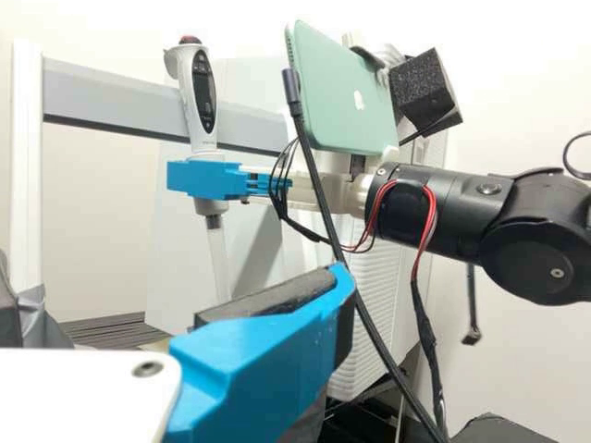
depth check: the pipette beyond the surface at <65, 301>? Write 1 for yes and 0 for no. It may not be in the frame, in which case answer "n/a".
0
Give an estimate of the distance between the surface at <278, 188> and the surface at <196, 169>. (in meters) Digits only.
0.086
